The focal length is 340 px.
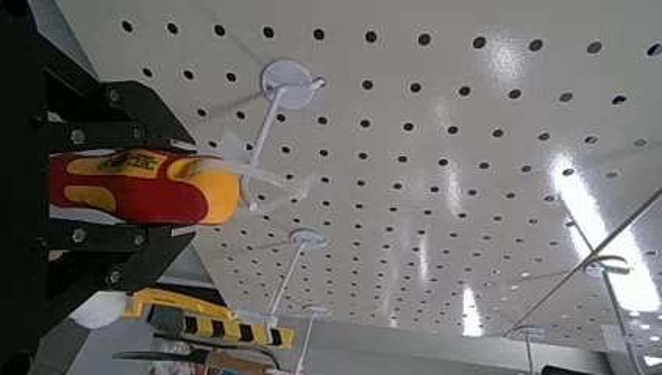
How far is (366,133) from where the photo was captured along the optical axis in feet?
0.767

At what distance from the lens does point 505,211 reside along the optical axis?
0.275 m

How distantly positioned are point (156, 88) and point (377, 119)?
0.494ft

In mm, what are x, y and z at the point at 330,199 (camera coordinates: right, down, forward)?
(-3, 7, 290)

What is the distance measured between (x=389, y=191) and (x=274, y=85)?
12.2 centimetres

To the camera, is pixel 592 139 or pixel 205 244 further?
pixel 205 244

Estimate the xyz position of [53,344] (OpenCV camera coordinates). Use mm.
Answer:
(-439, 241, 529)

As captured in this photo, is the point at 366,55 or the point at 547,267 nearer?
the point at 366,55

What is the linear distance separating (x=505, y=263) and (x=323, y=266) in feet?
0.606

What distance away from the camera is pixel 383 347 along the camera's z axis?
175.6 cm

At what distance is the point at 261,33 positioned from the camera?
191mm

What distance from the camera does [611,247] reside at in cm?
29.1

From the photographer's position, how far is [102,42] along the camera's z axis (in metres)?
0.210

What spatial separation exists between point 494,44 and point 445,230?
0.168 metres

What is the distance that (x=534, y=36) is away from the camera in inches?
6.82

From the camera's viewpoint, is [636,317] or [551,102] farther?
[636,317]

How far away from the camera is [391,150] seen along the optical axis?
0.242 metres

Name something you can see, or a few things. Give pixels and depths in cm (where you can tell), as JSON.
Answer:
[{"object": "handle", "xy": [141, 188]}, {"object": "hook", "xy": [289, 78], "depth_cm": 20.8}]
